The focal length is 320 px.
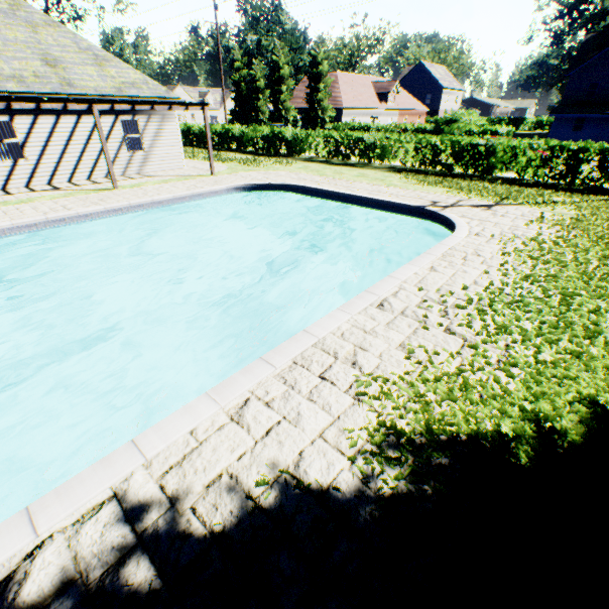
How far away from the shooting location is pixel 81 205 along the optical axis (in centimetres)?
1112

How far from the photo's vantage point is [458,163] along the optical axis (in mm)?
16590

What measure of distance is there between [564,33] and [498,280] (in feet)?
330

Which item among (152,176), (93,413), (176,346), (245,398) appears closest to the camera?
(245,398)

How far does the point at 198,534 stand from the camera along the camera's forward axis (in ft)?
8.17

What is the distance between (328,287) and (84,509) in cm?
1021

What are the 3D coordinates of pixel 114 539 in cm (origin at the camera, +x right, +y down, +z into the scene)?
(-144, 178, 245)

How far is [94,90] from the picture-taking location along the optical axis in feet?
46.5

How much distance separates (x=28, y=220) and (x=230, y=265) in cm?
661

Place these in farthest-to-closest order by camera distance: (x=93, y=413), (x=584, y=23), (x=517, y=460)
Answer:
(x=584, y=23) > (x=93, y=413) > (x=517, y=460)

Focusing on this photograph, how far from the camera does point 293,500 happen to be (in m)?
2.72

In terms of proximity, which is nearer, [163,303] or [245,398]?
[245,398]

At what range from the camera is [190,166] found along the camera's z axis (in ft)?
62.8

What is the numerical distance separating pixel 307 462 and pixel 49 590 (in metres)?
1.99

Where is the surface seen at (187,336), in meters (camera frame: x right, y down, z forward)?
(-3.28, 0.88, 9.00)

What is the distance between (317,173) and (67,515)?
17247mm

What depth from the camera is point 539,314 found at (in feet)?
17.1

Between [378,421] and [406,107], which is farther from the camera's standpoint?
[406,107]

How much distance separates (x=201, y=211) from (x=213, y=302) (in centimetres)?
500

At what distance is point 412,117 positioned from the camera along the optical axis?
5468 cm

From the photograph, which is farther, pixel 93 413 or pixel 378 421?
pixel 93 413

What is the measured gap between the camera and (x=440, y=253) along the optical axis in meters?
7.42

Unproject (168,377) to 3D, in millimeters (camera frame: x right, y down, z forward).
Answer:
(-3158, 1694, 7500)
